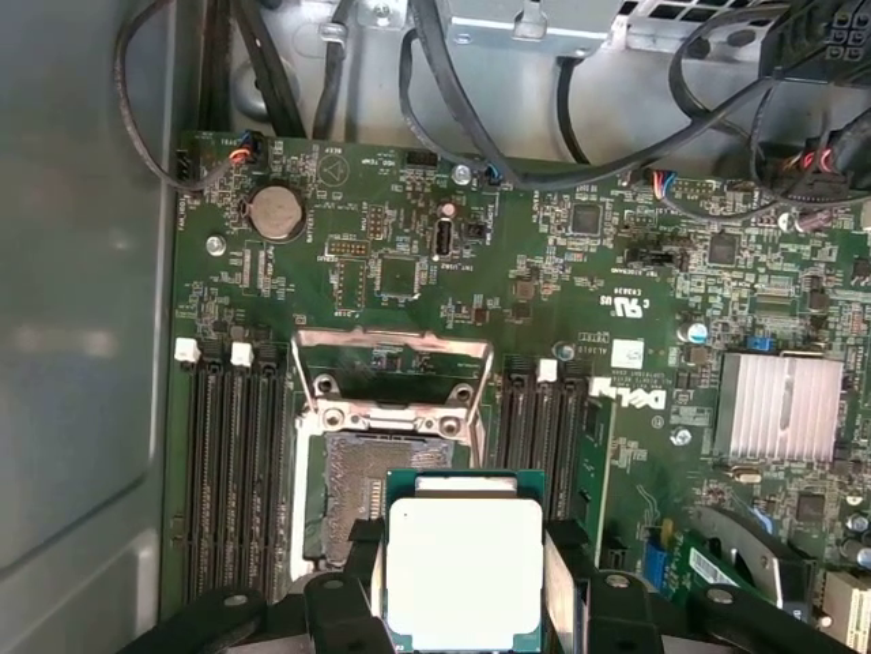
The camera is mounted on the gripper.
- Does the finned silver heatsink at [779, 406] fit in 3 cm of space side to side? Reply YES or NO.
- NO
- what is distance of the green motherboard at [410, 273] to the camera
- It's about 21.9 cm away.
